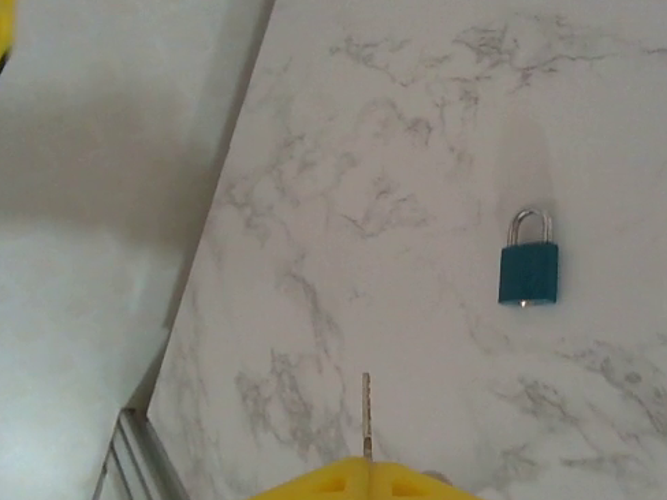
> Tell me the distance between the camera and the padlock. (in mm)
218 millimetres
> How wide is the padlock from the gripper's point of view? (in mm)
23 millimetres
